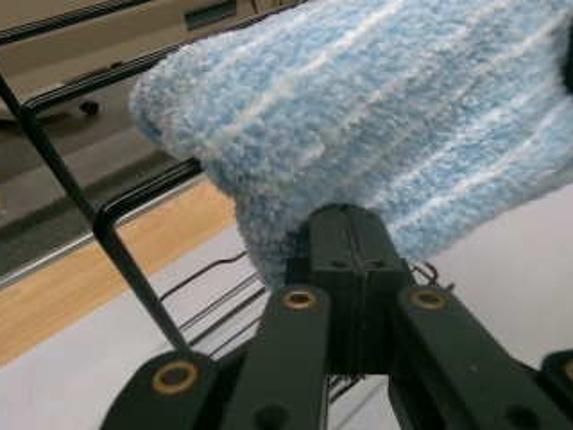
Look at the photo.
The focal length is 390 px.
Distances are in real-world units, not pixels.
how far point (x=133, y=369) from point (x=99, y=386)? about 1.1 inches
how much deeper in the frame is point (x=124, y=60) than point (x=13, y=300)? about 34.9 inches
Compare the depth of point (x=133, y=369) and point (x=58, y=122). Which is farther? point (x=58, y=122)
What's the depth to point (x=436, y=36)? about 3.9 inches
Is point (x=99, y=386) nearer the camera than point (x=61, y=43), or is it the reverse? point (x=99, y=386)
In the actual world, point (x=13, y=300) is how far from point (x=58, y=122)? about 56.4 inches
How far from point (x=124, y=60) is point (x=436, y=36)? about 54.4 inches
